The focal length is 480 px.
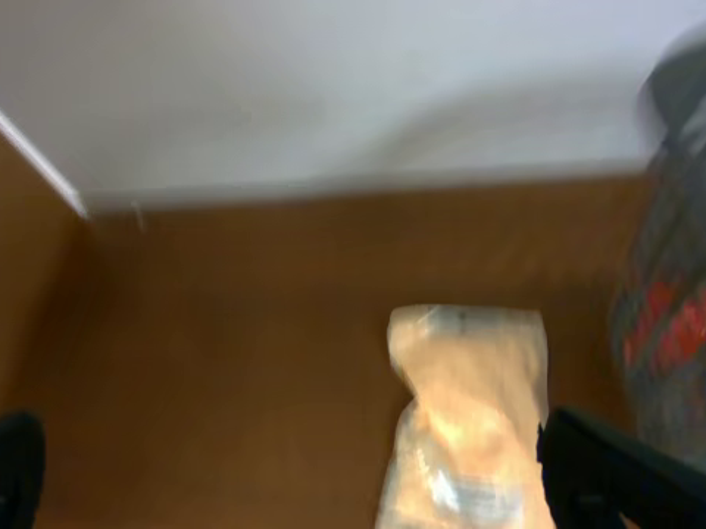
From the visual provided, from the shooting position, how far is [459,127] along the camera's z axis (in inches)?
21.83

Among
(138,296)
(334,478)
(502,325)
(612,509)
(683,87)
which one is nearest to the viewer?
(612,509)

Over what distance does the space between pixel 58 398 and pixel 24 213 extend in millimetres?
260

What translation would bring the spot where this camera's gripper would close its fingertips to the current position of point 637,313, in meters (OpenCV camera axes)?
(0.226, 0.004, 0.289)

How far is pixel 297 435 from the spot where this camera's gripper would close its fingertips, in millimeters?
406

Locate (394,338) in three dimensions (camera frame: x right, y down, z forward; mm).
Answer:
(42, 78, 505)

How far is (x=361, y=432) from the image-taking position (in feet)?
1.537

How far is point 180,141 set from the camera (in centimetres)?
59.0

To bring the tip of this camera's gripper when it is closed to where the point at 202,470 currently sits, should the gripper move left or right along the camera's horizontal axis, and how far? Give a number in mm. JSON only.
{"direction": "left", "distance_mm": 143}

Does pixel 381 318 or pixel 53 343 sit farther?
pixel 53 343

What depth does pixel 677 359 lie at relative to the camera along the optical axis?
326 mm

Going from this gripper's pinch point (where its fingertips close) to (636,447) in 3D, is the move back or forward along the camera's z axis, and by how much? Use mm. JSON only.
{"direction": "back", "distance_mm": 19}

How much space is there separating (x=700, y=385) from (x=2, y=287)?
707 millimetres

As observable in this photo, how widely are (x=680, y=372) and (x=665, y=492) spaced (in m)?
0.310

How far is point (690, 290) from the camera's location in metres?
0.295

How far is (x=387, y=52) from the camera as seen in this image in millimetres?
478

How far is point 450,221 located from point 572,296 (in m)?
0.156

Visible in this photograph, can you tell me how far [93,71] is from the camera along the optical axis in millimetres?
508

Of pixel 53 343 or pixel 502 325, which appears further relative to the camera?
pixel 53 343

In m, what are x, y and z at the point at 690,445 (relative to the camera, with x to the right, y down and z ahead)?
(0.210, 0.114, 0.317)

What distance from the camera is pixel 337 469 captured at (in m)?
0.453

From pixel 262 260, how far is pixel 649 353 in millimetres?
406

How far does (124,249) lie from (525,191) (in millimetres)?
531

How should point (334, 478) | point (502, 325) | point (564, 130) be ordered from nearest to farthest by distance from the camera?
point (334, 478) < point (502, 325) < point (564, 130)

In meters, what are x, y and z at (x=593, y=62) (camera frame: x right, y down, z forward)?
(0.231, -0.196, 0.482)

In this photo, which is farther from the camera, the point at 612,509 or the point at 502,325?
the point at 502,325

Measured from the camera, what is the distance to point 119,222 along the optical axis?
0.668 metres
